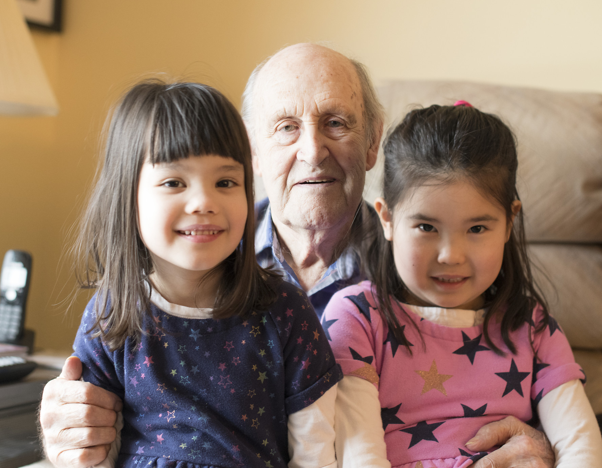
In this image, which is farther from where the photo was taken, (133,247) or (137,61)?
(137,61)

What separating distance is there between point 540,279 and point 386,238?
1.81 ft

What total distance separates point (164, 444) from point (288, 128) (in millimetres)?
617

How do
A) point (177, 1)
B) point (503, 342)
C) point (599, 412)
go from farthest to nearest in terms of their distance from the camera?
point (177, 1) > point (599, 412) > point (503, 342)

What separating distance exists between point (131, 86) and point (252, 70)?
4.37 ft

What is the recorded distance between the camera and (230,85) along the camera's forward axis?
213 centimetres

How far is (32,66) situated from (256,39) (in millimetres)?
761

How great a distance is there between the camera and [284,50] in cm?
120

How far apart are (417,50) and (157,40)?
102cm

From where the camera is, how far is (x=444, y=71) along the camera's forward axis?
1848mm

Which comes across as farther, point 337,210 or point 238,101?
point 238,101

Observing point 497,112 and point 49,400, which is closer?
point 49,400

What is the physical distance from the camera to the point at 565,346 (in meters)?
1.03

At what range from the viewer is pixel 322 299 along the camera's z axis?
1.26m

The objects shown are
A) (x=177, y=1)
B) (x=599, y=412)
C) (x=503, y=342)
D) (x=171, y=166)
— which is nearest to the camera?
(x=171, y=166)

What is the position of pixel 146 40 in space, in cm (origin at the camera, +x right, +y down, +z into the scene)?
(-61, -76, 226)

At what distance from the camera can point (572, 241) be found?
4.72ft

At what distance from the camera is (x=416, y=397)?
95 cm

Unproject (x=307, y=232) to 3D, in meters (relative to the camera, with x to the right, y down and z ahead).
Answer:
(0.01, 0.00, 1.17)

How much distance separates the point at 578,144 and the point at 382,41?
78cm

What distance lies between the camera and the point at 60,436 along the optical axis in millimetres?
816

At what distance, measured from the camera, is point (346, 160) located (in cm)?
111

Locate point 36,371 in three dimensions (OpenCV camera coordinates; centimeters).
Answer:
(-70, 36, 152)
